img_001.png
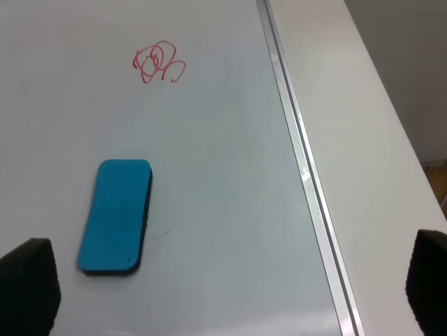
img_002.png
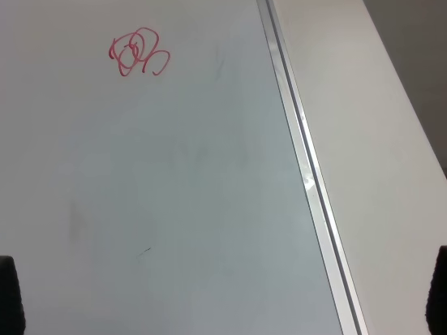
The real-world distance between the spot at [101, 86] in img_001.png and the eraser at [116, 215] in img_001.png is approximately 21.4 centimeters.
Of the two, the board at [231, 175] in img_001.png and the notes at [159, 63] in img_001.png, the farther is the notes.
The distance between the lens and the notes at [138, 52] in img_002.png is 57.5 centimeters.
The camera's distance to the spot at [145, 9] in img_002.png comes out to 62.7 centimeters.
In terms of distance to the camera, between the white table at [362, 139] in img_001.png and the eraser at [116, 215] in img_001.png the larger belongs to the white table.
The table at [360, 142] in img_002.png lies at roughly 48.2 centimeters from the camera.
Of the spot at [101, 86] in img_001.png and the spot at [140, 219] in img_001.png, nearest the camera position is the spot at [140, 219] in img_001.png.
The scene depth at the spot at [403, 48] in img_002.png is 100.2 centimeters.
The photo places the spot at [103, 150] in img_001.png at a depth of 48.0 centimeters.
